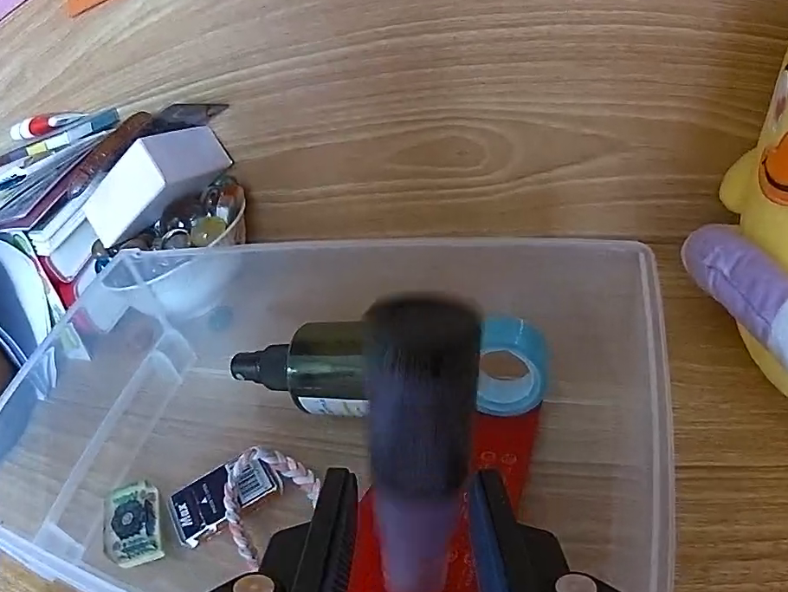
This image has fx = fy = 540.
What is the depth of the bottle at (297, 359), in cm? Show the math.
Real size ≈ 3.4 cm
Opposite edges: (296, 330), (300, 409)
Size in pixels = √((300 - 296)² + (409 - 330)²) = 79 px
Distance = focal length · real size / size in pixels = 540 · 3.4 / 79 = 23.2 cm
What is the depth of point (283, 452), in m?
0.24
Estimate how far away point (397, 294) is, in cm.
22.6
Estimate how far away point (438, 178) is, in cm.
30.8
